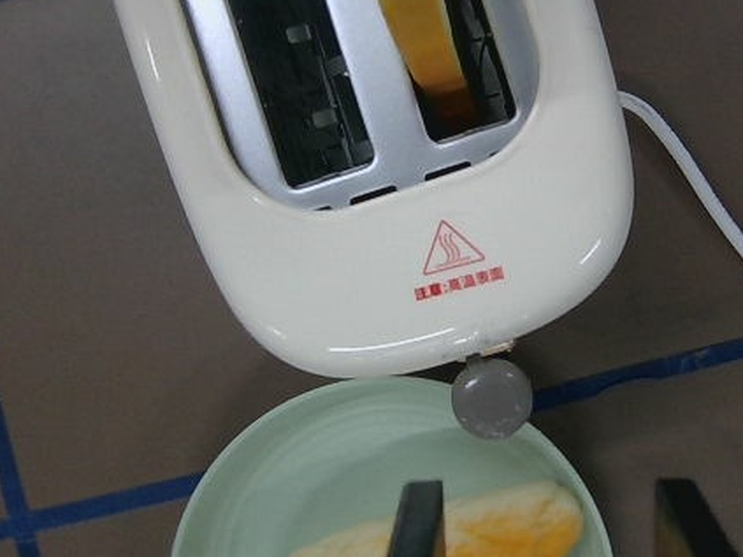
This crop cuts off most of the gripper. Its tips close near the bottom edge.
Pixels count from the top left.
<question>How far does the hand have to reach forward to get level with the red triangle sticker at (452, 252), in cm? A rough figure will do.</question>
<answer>7cm</answer>
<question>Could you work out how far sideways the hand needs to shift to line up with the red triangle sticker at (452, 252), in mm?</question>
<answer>left by 22mm</answer>
